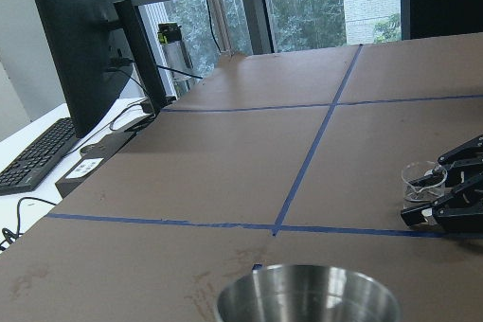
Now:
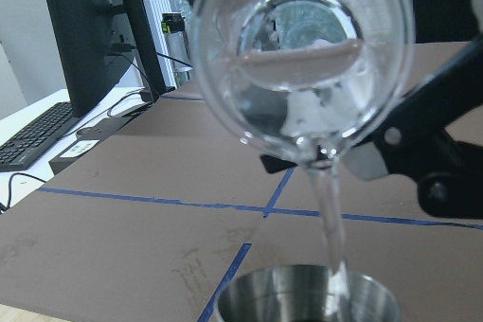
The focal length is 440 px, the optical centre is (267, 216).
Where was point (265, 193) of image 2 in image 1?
[273, 209]
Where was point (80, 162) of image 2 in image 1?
[87, 183]
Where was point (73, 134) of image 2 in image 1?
[77, 151]
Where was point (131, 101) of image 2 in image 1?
[132, 113]
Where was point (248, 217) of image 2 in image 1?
[257, 236]
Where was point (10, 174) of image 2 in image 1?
[18, 198]
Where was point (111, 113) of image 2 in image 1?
[113, 126]
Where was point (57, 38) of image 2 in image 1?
[55, 61]
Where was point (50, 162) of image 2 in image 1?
[57, 183]
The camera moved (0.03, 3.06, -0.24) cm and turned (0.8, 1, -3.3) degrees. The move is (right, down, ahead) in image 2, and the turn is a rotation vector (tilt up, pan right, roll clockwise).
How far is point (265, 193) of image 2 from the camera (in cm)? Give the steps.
Match in image 1: (273, 209)
Lens distortion: small
Without the rotation = (273, 209) rotated by (-0.8, -1, 3.3) degrees = (266, 215)
Parallax in y = 215 - 193 = 22 px
Pixels from centre = 215 - 216 = -1 px
Depth = (focal length * move down - pixels from centre * move ahead) / parallax = (440 * 3.06 - (-1) * (-0.24)) / 22 = (1346.4 - 0.24) / 22 = 1346.16 / 22 = 61.2 cm
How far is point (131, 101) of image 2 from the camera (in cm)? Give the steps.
Match in image 1: (132, 113)
Lens distortion: small
Without the rotation = (132, 113) rotated by (-0.8, -1, 3.3) degrees = (130, 111)
Parallax in y = 111 - 101 = 10 px
Pixels from centre = 111 - 216 = -105 px
Depth = (focal length * move down - pixels from centre * move ahead) / parallax = (440 * 3.06 - (-105) * (-0.24)) / 10 = (1346.4 - 25.2) / 10 = 1321.2 / 10 = 132.1 cm
